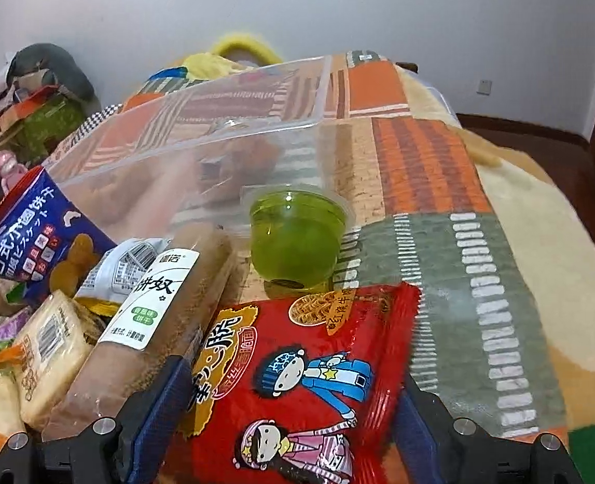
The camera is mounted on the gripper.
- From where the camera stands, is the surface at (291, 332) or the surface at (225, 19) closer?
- In the comparison between the surface at (291, 332) and the surface at (225, 19), the closer to the camera is the surface at (291, 332).
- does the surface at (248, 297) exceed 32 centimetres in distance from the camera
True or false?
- False
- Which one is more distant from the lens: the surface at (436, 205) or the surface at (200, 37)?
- Of the surface at (436, 205) and the surface at (200, 37), the one with the larger depth is the surface at (200, 37).
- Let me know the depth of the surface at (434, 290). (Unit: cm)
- The camera is separated from the surface at (434, 290) by 13.5 centimetres.
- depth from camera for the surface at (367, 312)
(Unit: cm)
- The camera's distance to the surface at (367, 312) comes out to 9.8 centimetres.
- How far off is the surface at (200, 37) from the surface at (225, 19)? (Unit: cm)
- A straight line from the surface at (225, 19) to the surface at (200, 37) would be 15.1 centimetres long.
